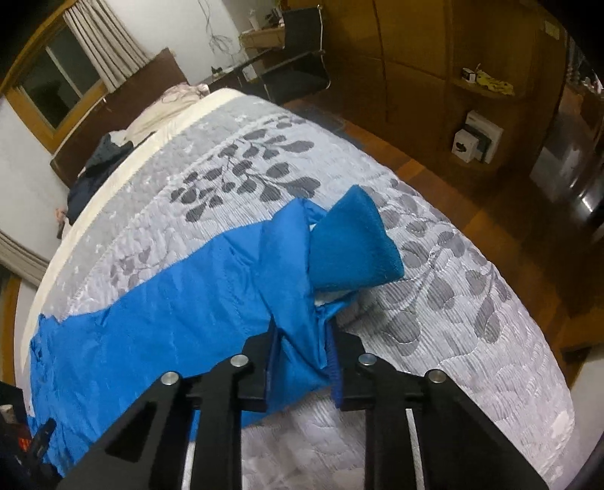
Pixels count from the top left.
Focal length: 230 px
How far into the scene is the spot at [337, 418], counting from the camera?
11.2 cm
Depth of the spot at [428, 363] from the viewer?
11.2 cm
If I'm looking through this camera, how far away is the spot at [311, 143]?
21.4 cm
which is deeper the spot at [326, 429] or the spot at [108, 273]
the spot at [108, 273]
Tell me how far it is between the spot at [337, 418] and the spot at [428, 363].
6.3 cm
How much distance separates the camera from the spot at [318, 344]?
10.5 cm
